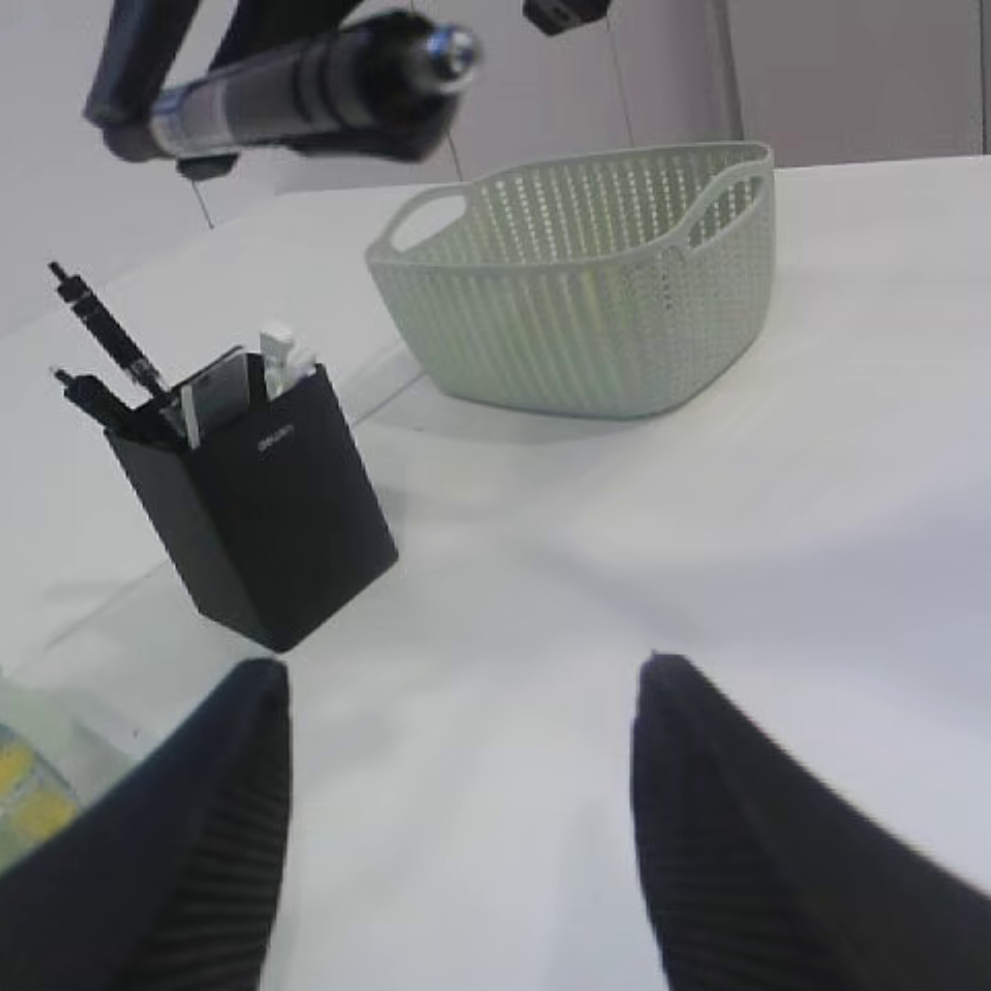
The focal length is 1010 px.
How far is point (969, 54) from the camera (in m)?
1.757
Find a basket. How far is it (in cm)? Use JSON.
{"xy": [597, 283], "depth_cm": 46.7}
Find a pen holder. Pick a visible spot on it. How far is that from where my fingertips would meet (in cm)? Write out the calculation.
Where the fingertips would meet: at (460, 729), depth ≈ 12.0 cm
Pen holder: at (267, 517), depth ≈ 42.2 cm
Ahead = object depth - fingertip depth = 42.2 - 12.0 = 30.2 cm
Right of the fingertips ≈ -7.5 cm
Down from the fingertips ≈ -0.9 cm
Total distance = sqrt(ahead^2 + right^2 + down^2) = sqrt(30.2^2 + (-7.5)^2 + (-0.9)^2) = 31.1 cm
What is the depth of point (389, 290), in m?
0.580
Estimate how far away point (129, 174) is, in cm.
112.4
